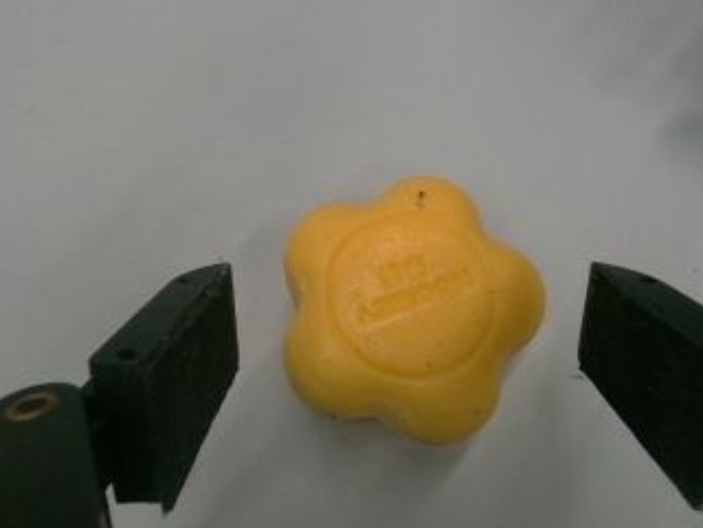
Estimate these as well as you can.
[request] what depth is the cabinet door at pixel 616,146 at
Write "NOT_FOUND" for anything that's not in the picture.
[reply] NOT_FOUND
[request] Let me know the depth of the yellow soap at pixel 416,309. Write "NOT_FOUND" for anything that's not in the picture.
[reply] 103mm.
